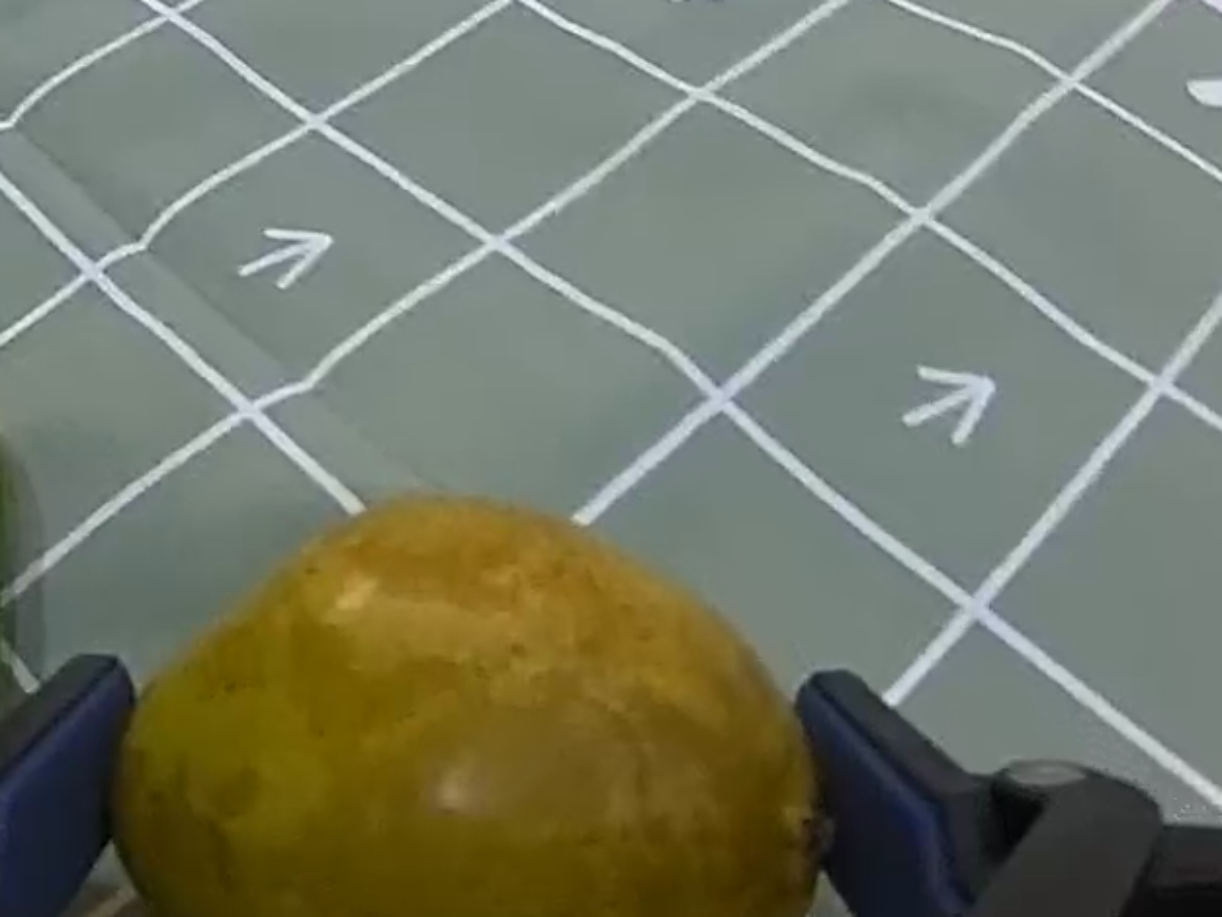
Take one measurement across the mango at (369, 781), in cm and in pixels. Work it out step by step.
Real size: about 6.0 cm
Edge pixels: (116, 781), (814, 781)
Size in the image = 814 - 116 = 698 px
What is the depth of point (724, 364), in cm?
21.6
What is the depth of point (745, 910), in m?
0.113
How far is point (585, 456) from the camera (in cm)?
20.7
